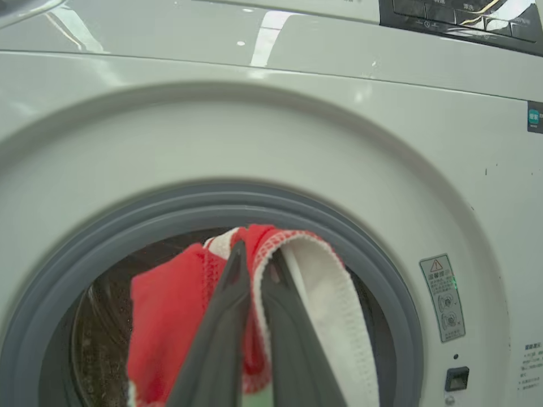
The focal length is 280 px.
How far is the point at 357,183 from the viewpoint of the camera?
0.635ft

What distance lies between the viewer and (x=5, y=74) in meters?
0.15

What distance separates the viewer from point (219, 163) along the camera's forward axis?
17.7 cm

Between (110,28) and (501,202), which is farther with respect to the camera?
(501,202)

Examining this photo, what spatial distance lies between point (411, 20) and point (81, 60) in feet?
0.72

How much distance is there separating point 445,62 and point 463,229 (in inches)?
4.78

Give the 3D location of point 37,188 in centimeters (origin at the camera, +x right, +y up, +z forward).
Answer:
(-14.3, 0.9, 16.2)

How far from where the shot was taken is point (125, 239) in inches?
6.73

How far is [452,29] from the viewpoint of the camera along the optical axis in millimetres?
202

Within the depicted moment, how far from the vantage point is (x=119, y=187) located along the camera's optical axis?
0.17m

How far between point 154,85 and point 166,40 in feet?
0.10

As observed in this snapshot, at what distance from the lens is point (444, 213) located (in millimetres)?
205

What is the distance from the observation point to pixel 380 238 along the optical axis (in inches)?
8.05

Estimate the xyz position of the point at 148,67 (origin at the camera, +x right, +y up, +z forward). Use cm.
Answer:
(-7.3, 8.1, 16.1)

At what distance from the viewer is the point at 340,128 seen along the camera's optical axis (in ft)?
0.61

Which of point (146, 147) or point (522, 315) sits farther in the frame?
point (522, 315)

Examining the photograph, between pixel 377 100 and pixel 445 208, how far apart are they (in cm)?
9.2

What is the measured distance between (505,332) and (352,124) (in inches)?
8.10

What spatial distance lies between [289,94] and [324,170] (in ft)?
0.18

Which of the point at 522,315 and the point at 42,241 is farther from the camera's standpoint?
the point at 522,315

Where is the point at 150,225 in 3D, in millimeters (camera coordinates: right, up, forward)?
(-76, -14, 172)
